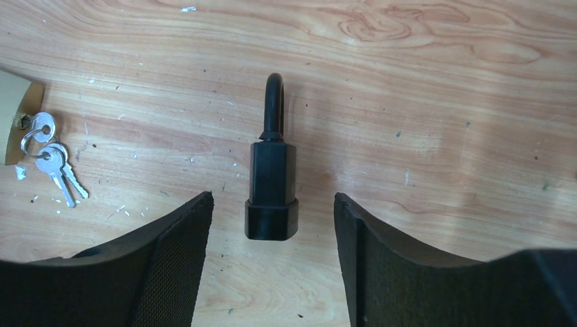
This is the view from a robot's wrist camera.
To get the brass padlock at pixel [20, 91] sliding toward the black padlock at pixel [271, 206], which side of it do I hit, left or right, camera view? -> Left
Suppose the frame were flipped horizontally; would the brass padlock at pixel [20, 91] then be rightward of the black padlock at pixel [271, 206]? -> Yes
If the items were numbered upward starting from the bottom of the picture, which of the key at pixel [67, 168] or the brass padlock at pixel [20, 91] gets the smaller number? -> The key
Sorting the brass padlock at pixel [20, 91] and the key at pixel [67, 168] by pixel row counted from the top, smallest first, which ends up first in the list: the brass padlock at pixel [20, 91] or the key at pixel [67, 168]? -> The brass padlock
